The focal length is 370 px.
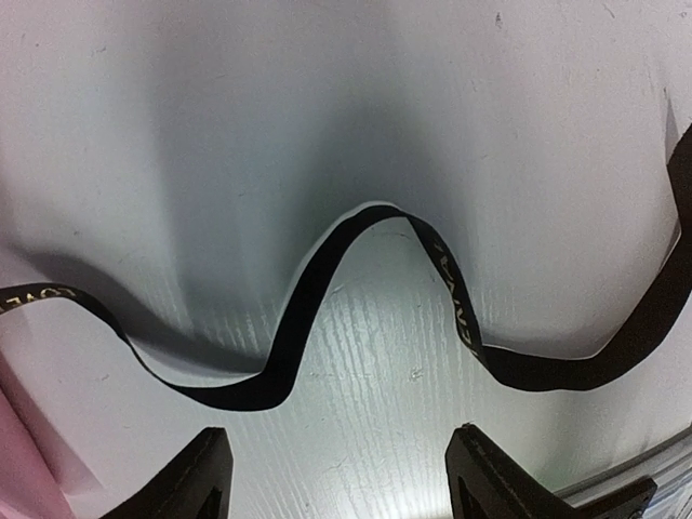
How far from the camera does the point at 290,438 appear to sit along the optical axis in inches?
6.52

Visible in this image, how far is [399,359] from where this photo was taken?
6.00 inches

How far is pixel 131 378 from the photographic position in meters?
0.156

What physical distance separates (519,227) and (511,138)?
1.38 inches

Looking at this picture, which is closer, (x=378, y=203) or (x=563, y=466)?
(x=378, y=203)

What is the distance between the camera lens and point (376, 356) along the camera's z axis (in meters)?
0.152

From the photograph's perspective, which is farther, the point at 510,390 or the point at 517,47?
the point at 510,390

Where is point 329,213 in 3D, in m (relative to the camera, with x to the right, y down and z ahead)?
(-0.003, -0.017, 0.134)

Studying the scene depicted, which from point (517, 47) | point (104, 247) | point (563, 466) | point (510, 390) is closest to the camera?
point (517, 47)

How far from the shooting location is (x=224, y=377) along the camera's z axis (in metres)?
0.155

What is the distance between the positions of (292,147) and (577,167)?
115mm

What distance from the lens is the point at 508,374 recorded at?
151 mm

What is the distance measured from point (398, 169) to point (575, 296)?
0.100 metres

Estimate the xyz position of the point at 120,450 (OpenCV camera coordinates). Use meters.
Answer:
(-0.127, 0.111, 0.172)

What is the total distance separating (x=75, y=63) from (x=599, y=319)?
0.264 m

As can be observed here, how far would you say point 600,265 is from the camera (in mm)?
141

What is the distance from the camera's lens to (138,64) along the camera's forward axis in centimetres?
11.6

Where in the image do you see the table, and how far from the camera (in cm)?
(216,130), 12.5 cm
